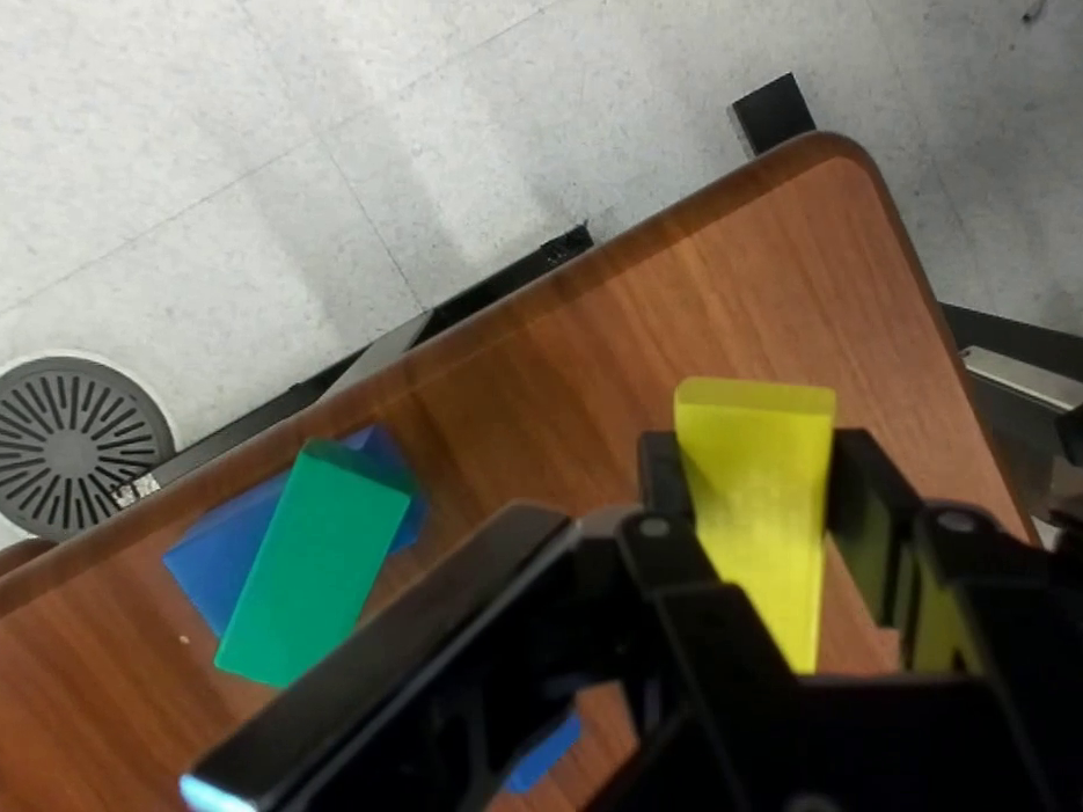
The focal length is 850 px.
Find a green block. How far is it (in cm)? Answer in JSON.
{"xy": [336, 520], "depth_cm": 19.2}
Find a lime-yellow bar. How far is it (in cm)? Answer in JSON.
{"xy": [753, 428], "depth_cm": 15.5}
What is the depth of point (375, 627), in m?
0.102
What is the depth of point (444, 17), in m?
0.901
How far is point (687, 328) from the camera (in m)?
0.243
